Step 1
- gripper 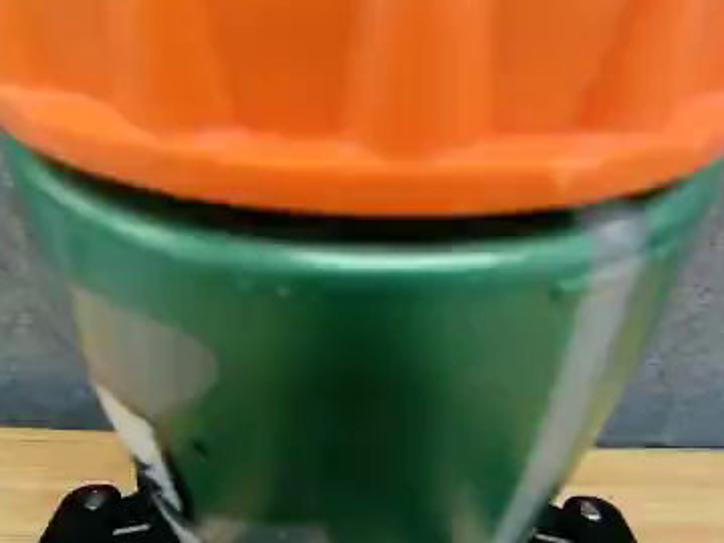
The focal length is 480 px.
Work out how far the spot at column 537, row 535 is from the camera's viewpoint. Around 11.8 cm
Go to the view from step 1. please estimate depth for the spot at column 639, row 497 Around 21.0 cm
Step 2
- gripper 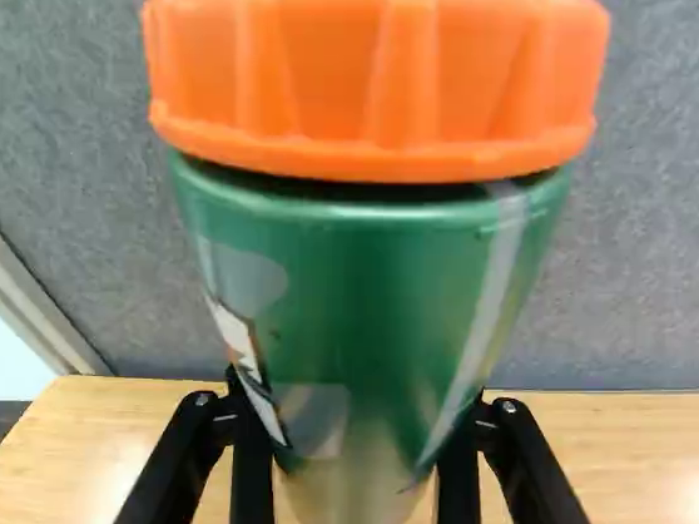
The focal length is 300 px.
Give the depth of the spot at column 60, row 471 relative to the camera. Around 24.2 cm
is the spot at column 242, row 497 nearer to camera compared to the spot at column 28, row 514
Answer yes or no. Yes
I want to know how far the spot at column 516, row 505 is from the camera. Around 9.8 cm
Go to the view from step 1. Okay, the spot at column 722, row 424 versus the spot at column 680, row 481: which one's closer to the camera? The spot at column 680, row 481
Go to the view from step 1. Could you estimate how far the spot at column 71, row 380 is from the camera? Around 22.3 cm
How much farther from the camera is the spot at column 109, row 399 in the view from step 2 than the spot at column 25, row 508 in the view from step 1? 10.4 cm
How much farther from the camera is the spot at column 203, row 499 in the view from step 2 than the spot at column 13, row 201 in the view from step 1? 7.0 cm
